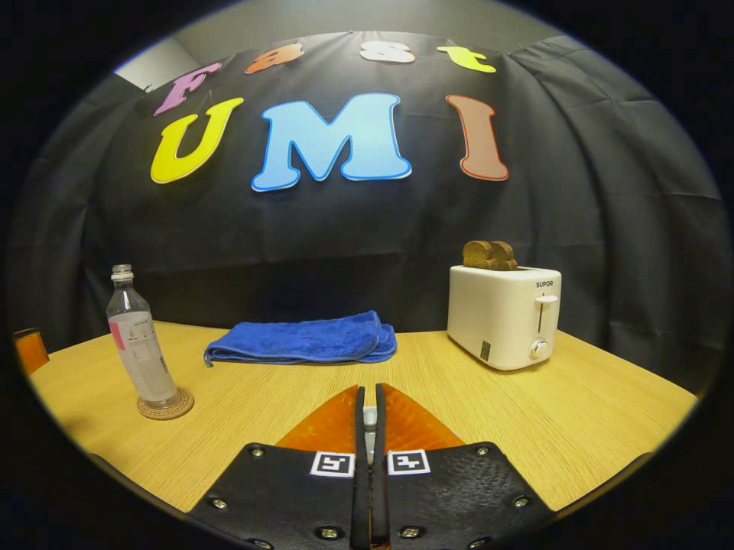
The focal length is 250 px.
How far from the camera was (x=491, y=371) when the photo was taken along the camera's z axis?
0.314 m

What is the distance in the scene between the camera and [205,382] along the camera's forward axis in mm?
280

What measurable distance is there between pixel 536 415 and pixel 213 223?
2.322 feet

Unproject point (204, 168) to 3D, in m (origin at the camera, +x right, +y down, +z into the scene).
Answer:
(-0.410, -0.310, 0.463)

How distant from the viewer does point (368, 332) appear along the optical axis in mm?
418

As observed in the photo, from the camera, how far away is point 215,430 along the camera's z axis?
17.8 cm

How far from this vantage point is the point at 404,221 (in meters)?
0.500

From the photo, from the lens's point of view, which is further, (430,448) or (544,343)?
(544,343)

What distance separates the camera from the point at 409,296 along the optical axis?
1.706ft

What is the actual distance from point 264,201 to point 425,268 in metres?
0.389

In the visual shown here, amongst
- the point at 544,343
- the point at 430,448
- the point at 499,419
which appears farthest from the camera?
the point at 544,343

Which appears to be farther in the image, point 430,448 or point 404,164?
point 404,164

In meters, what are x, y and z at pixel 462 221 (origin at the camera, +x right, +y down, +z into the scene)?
(0.213, -0.136, 0.509)

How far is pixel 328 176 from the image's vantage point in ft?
1.585

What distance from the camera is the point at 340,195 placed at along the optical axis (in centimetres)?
48.9

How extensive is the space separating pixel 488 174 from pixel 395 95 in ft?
1.105

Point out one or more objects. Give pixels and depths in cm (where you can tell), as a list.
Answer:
- folded blue towel (300, 342): 39.8 cm
- white toaster (504, 315): 29.4 cm
- bottle (138, 344)
- wooden table (565, 421)
- white teapot lid (371, 415): 10.0 cm

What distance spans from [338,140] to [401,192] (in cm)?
20.1
